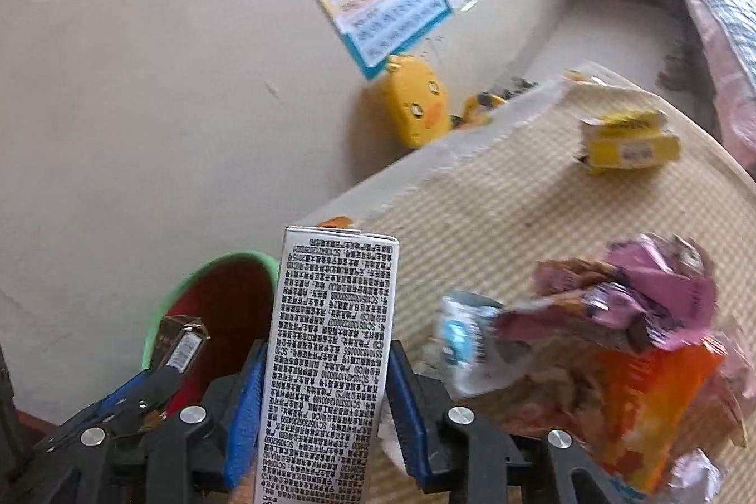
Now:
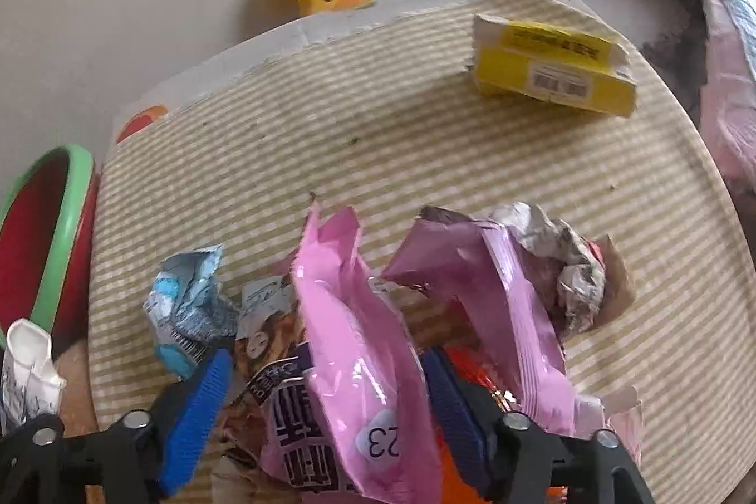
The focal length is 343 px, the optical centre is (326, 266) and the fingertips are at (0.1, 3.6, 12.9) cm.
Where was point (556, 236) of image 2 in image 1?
[671, 241]
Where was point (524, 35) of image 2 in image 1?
[611, 127]
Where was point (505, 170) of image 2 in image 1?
[622, 222]
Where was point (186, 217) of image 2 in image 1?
[415, 298]
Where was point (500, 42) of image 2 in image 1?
[598, 136]
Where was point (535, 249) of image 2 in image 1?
[663, 252]
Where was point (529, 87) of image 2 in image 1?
[621, 162]
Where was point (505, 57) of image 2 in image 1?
[605, 146]
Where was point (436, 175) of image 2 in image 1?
[586, 236]
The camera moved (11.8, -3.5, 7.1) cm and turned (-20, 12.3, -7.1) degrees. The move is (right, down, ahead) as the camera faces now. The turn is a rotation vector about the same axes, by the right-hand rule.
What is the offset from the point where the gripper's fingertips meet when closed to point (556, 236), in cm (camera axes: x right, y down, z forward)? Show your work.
Match in image 1: (671, 241)
Lens distortion: too large to triangulate
Depth: about 11.0 cm
Right of the camera: about 8.9 cm
Down from the camera: about -1.2 cm
From the fingertips = (right, down, depth) - fingertips = (8.9, -1.2, 11.0) - (0.1, 3.6, 12.9) = (8.8, -4.8, -1.9) cm
Is that point where the fingertips would close? no
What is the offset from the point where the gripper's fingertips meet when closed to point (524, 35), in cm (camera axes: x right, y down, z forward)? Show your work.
Match in image 1: (611, 127)
Lens distortion: too large to triangulate
Depth: about 14.4 cm
Right of the camera: about 11.8 cm
Down from the camera: about -13.8 cm
From the fingertips = (right, down, depth) - fingertips = (11.8, -13.8, 14.4) - (0.1, 3.6, 12.9) = (11.7, -17.4, 1.5) cm
Is that point where the fingertips would close? no
